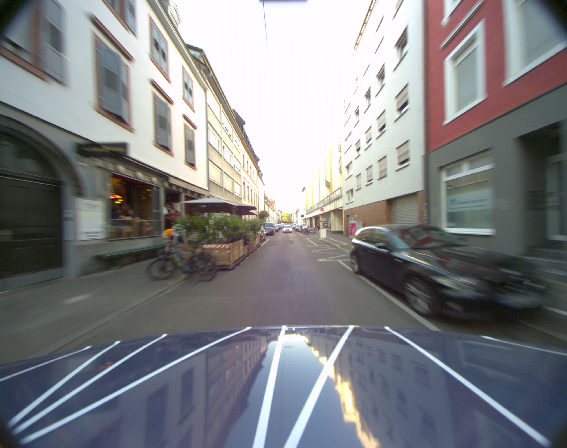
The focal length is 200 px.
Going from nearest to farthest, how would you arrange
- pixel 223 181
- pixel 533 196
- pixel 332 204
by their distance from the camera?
pixel 533 196, pixel 223 181, pixel 332 204

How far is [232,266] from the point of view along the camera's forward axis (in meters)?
7.21

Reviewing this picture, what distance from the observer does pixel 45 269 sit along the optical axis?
4.90 m

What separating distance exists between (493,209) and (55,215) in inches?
462

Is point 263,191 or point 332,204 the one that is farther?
point 263,191

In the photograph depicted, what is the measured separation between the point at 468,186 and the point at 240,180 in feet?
71.6

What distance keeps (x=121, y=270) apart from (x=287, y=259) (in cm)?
608

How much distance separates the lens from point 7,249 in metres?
4.26

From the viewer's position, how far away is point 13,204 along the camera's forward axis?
14.3 ft

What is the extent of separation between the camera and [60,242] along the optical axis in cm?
520

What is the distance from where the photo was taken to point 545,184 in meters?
4.98

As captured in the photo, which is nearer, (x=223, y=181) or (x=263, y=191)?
(x=223, y=181)

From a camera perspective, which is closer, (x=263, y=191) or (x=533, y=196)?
(x=533, y=196)

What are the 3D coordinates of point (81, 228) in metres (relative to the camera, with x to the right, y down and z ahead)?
(-5.61, 0.06, 5.49)

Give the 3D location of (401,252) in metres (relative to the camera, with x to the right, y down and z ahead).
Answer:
(3.29, 0.75, 5.62)

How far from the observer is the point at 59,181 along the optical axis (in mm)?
5101

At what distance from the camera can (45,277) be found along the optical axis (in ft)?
16.0

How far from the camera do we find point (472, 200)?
6495 mm

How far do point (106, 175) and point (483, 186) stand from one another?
11.7m

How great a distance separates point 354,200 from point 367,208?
2.83 metres

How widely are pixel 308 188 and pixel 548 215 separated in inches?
1971

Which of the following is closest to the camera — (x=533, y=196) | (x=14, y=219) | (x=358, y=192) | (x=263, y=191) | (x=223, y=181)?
(x=14, y=219)

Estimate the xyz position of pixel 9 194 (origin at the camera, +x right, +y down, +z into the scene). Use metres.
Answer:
(-5.91, -0.69, 4.27)
